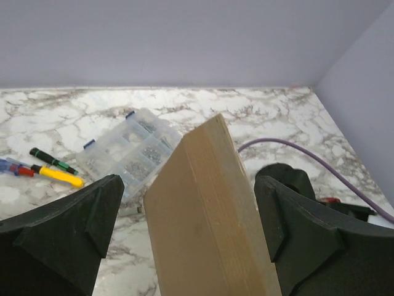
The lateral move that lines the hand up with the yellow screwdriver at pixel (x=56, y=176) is 26.8 cm left.
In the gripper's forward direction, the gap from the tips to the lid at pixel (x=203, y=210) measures 4.3 cm.
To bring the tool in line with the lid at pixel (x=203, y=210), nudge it right.
